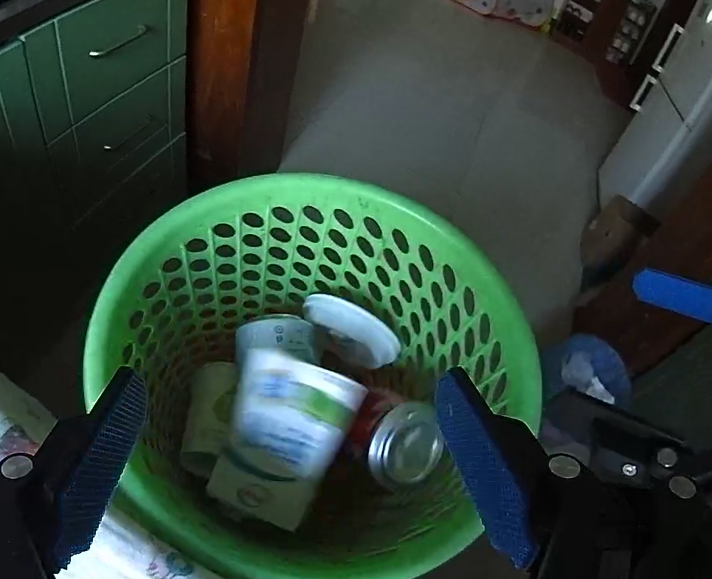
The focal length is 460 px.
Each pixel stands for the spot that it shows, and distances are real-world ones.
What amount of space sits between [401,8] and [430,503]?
3.159 metres

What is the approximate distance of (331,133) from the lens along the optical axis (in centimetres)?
162.8

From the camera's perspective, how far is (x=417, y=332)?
0.379m

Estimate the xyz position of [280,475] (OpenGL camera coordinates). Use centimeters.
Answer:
(-4.4, -11.7, -26.6)

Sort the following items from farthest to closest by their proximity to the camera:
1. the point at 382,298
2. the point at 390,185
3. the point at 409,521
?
the point at 390,185
the point at 382,298
the point at 409,521

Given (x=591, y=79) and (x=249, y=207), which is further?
(x=591, y=79)

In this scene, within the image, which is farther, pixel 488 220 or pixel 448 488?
pixel 488 220

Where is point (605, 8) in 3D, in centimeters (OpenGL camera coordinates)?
(223.7, 228.0, -290.9)

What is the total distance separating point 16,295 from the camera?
67.8 centimetres

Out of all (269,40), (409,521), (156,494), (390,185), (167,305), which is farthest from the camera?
(390,185)

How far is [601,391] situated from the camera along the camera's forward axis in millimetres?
990

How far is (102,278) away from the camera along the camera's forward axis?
94.9cm

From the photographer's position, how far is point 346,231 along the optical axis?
0.350 meters

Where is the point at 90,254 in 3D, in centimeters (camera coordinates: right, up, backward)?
(-57.0, 6.9, -86.2)

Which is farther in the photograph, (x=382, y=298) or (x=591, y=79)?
(x=591, y=79)

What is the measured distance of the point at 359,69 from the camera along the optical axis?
78.05 inches

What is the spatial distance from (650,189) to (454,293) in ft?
5.041

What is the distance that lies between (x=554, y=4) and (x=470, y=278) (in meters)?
4.031

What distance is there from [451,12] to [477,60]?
791 millimetres

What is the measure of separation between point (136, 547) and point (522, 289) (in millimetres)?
1433

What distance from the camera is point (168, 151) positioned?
0.963 meters

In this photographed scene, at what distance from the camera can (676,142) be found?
1251 mm

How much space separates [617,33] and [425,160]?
294.7 centimetres
